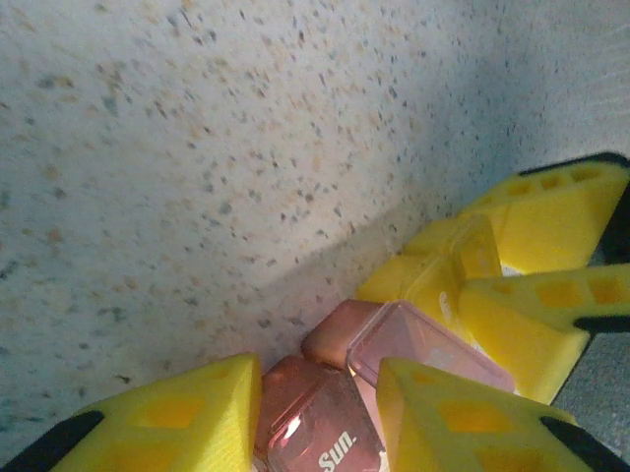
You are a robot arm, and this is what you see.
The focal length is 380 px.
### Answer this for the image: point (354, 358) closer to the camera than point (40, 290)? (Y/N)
N

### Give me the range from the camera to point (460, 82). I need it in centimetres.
Approximately 17.7 cm.

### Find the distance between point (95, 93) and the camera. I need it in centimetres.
The camera is 8.3 cm from point (95, 93).

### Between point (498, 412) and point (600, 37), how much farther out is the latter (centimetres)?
My estimate is 24.7 cm.

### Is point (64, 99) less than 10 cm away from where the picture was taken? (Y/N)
Y

